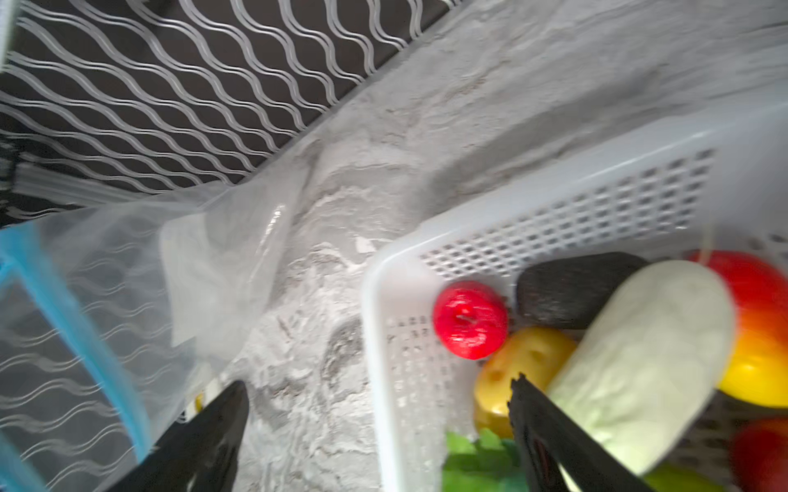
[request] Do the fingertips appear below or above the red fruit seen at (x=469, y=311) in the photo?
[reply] below
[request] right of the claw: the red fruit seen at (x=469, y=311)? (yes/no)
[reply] yes
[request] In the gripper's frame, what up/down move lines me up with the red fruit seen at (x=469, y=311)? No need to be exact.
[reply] down: 6 centimetres
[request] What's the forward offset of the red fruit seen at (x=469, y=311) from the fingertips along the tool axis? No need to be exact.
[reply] approximately 11 centimetres
